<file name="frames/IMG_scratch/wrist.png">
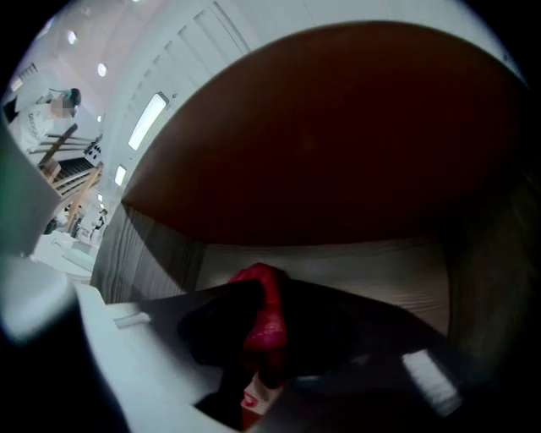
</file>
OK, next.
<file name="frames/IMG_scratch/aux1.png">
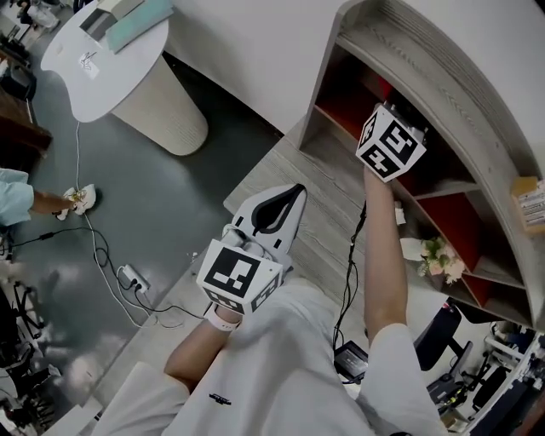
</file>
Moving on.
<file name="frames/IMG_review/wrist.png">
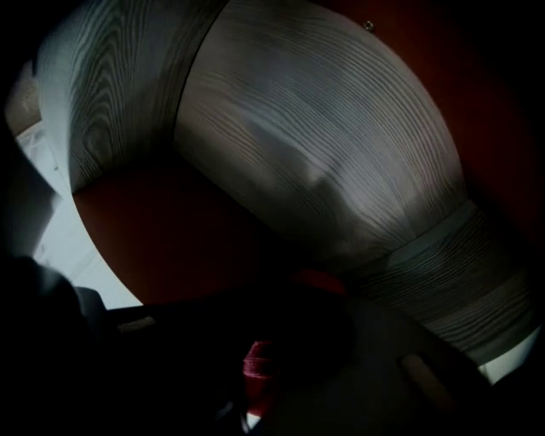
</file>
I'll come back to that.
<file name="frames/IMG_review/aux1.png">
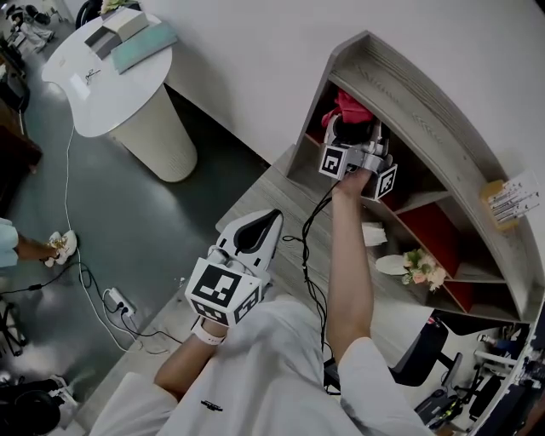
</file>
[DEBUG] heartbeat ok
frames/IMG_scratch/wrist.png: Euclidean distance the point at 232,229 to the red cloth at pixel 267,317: 3.2 in
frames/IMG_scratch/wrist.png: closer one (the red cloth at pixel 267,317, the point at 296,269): The red cloth at pixel 267,317
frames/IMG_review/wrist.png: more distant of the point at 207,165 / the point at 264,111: The point at 207,165
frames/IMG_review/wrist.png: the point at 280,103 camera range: 3.1 in
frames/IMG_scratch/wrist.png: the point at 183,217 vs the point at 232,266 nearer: The point at 183,217
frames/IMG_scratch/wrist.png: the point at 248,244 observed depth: 5.7 in
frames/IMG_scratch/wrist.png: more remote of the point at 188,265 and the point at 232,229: The point at 188,265
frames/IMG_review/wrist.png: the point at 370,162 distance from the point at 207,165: 6.2 in
